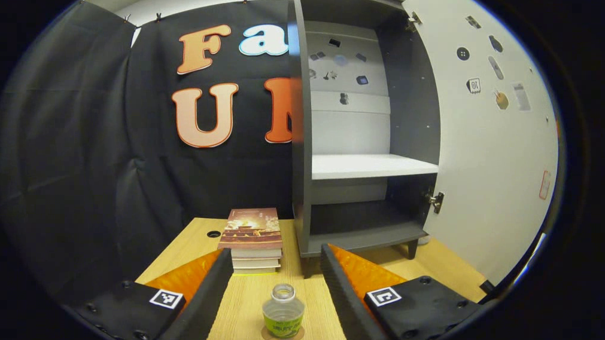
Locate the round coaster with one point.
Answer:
[298, 336]

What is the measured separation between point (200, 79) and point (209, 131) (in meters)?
0.29

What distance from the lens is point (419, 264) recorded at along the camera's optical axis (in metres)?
0.46

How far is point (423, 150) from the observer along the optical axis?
19.14 inches

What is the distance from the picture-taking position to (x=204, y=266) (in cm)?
10.6

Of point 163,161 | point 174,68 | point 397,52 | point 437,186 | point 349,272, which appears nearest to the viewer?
point 349,272

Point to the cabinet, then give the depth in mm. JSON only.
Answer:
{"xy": [359, 143], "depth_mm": 672}

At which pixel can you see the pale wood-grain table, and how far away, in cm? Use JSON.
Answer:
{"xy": [245, 304], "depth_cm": 35.2}

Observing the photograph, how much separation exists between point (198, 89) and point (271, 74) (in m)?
0.35

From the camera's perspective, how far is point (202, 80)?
2.317 feet

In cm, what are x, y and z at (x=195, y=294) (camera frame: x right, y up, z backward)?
(-5.4, -8.0, -7.1)

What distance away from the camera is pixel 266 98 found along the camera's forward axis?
0.75 meters

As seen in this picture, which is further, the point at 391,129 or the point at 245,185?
the point at 245,185

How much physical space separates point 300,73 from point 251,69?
0.51 meters

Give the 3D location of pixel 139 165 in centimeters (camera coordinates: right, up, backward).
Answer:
(-80.3, 1.5, -70.1)

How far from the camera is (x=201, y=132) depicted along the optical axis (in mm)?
763

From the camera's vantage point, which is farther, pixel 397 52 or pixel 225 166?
pixel 225 166

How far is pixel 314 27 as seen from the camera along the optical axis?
0.56 meters

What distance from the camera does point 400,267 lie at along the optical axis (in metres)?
0.47

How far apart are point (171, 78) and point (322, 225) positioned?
38.83 inches
